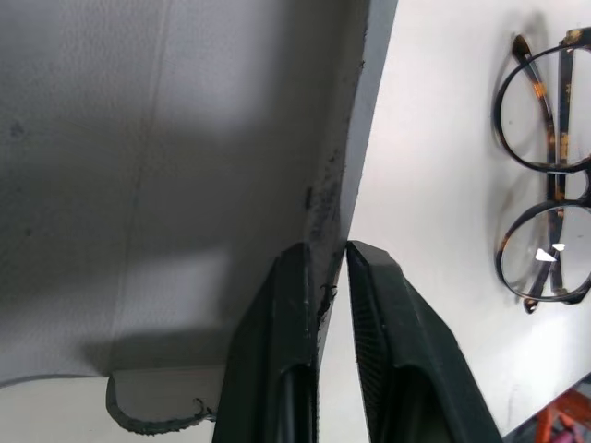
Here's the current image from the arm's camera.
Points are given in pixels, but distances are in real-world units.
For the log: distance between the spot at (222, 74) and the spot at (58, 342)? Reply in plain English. Somewhere around 7.7 cm.
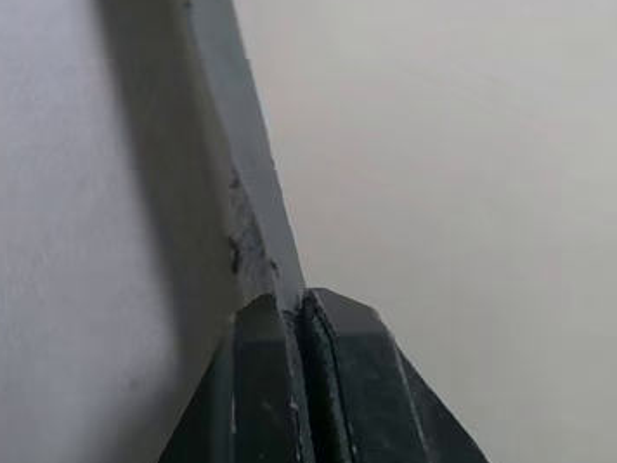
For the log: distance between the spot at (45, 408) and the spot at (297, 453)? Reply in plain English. Somewhere around 4.6 cm.
